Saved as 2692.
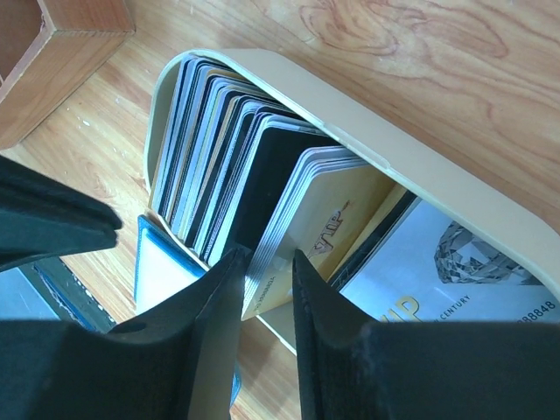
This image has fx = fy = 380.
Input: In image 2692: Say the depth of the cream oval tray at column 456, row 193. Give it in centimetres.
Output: Looks like 11.4 cm.
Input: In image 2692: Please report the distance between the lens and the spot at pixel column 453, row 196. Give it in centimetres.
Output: It's roughly 11.0 cm from the lens.
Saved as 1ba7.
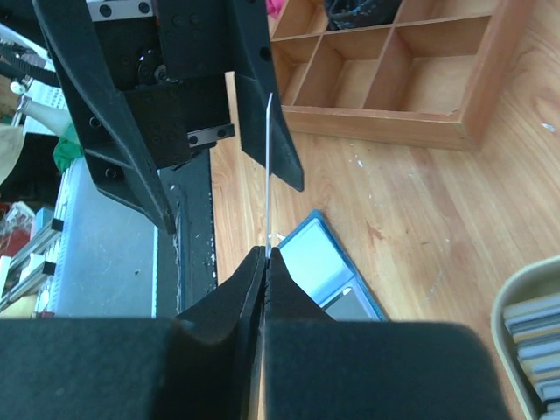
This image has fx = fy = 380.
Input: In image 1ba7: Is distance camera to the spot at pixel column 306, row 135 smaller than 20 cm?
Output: no
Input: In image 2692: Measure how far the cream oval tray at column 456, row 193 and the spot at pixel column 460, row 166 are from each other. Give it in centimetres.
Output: Best guess: 3.5 cm.
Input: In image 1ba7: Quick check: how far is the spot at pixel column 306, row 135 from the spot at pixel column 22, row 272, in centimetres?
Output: The distance is about 84.0 cm.
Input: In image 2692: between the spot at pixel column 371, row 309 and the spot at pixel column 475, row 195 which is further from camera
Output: The farther one is the spot at pixel column 371, row 309.
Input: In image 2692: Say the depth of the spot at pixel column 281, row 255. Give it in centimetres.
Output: 13.5 cm from the camera.
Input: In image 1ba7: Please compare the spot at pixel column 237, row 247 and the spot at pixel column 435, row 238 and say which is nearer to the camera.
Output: The spot at pixel column 435, row 238 sits closer.
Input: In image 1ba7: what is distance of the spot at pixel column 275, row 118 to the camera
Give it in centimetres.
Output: Roughly 20.0 cm from the viewpoint.
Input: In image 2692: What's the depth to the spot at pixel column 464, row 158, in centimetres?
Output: Maybe 14.1 cm.
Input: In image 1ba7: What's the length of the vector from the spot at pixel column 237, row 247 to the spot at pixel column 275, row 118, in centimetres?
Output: Straight line: 26.5 cm.
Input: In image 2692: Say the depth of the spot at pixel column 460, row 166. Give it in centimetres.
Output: Around 14.3 cm.
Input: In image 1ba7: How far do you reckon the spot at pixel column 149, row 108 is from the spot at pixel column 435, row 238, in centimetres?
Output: 22.6 cm
